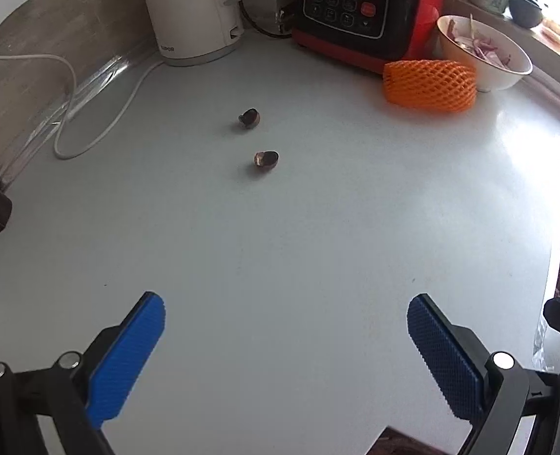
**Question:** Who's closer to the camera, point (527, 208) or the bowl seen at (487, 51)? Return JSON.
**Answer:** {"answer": "point (527, 208)"}

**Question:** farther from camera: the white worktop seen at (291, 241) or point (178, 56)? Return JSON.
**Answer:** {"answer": "point (178, 56)"}

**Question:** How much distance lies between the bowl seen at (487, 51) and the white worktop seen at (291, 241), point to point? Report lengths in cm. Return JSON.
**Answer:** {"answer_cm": 42.4}

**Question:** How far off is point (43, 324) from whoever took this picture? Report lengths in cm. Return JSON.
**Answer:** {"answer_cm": 23.7}

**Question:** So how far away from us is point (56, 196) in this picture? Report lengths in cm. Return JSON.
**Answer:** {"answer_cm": 31.3}

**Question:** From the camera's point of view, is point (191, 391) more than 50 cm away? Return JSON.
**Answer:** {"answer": false}

